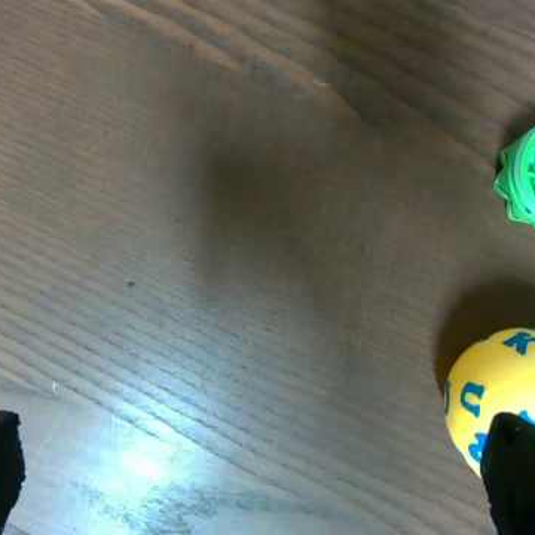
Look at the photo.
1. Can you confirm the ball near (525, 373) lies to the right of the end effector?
yes
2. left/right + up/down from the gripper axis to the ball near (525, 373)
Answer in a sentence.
Go 105 millimeters right and 41 millimeters down.
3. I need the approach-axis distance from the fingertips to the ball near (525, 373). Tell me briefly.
Approximately 73 millimeters.
